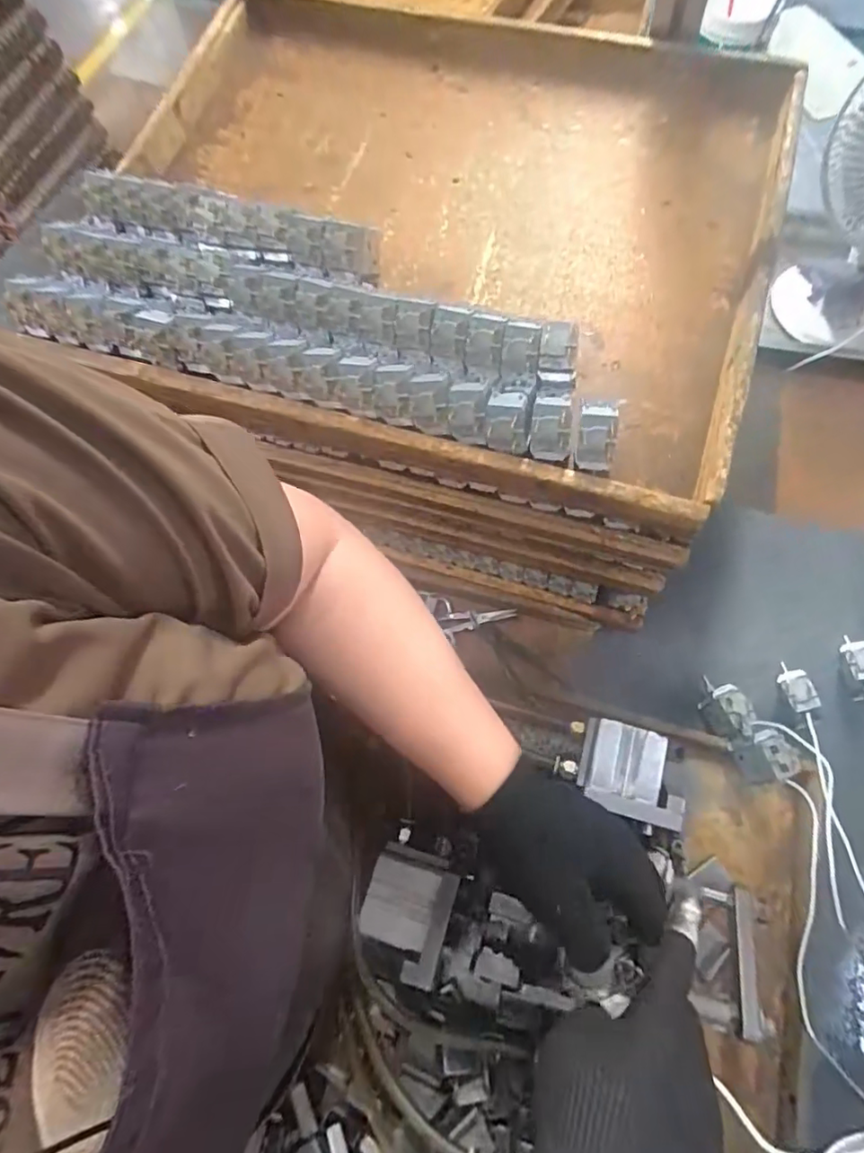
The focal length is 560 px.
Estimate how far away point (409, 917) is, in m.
0.382
